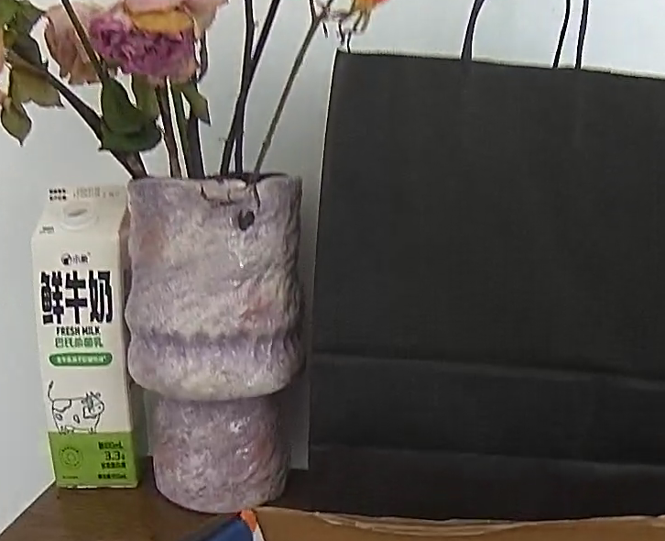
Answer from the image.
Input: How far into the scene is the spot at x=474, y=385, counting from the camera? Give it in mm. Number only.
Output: 438
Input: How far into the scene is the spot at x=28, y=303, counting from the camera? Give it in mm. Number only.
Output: 611
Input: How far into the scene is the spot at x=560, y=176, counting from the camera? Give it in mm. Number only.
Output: 413
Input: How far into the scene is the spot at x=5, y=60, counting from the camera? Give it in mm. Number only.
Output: 381
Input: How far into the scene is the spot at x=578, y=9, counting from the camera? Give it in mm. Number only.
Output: 494
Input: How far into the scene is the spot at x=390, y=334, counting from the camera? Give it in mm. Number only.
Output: 445
